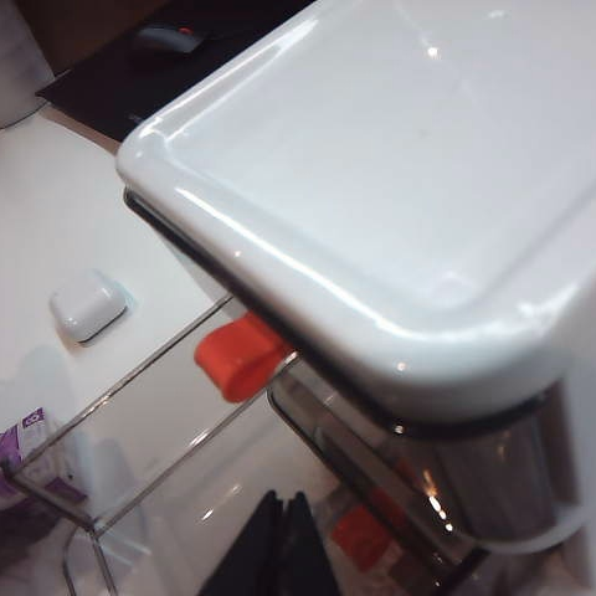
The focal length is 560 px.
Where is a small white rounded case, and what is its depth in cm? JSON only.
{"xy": [91, 307], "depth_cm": 36.9}
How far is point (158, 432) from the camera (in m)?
0.300
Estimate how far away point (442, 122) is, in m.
0.110
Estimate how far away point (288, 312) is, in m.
0.091
